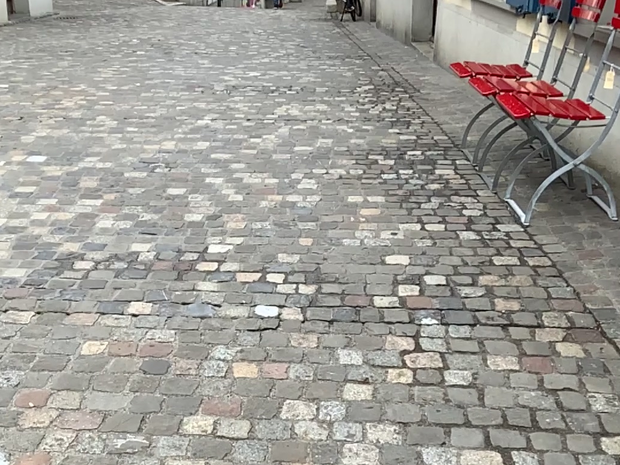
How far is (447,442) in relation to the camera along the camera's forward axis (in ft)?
8.16

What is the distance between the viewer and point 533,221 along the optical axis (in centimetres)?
416

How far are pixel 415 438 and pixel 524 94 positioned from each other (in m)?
2.11

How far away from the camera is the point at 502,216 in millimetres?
4212

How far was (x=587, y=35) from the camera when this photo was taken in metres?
4.41

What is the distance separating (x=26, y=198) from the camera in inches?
174

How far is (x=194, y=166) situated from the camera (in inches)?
196

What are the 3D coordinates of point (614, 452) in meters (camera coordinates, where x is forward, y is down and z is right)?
(2.46, 0.56, 0.78)

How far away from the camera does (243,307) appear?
3.27 metres

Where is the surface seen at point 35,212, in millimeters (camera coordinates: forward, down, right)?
(4234, -89, -1213)

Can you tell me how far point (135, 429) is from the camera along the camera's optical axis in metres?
2.51

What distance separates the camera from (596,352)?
9.78ft

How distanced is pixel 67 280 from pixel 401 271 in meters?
1.24

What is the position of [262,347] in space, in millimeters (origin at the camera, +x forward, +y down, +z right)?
(2973, 359, -149)
